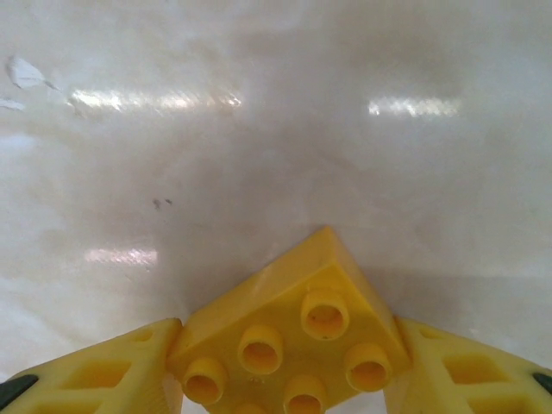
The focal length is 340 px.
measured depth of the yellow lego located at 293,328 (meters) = 0.071
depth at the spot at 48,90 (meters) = 0.079
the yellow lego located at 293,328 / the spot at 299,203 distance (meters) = 0.029
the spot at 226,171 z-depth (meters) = 0.082
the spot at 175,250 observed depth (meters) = 0.089
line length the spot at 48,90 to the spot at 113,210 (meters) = 0.032
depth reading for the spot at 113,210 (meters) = 0.087
